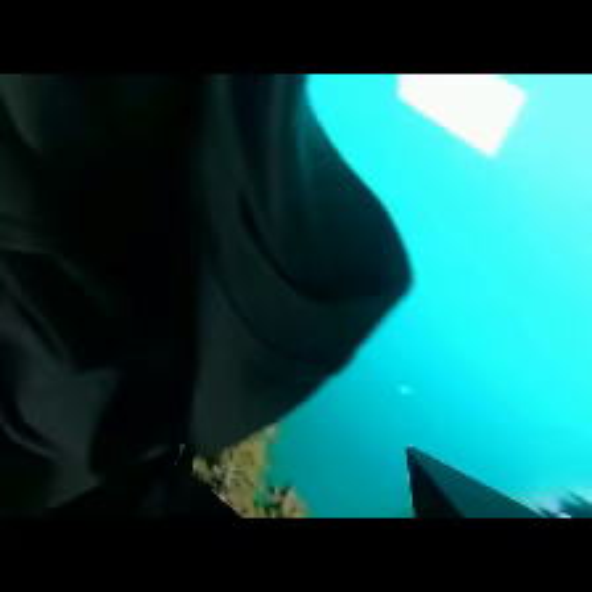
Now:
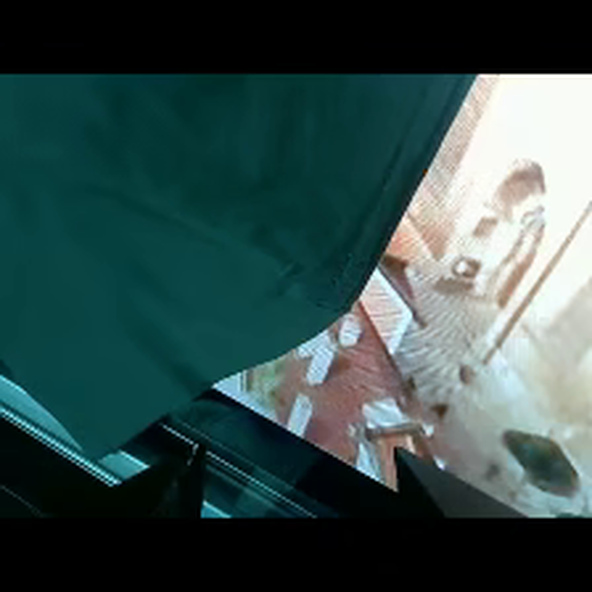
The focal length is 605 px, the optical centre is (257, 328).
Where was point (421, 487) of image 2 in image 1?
on the gripper
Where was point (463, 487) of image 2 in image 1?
on the gripper
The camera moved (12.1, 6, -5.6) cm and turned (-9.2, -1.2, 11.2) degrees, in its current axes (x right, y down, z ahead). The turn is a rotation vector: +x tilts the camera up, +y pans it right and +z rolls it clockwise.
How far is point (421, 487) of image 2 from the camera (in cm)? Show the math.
In image 1: it moves with the camera, so can't triangulate
Estimated depth ≈ 16.1 cm
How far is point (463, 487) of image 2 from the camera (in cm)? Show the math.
In image 1: it moves with the camera, so can't triangulate
Estimated depth ≈ 15.5 cm
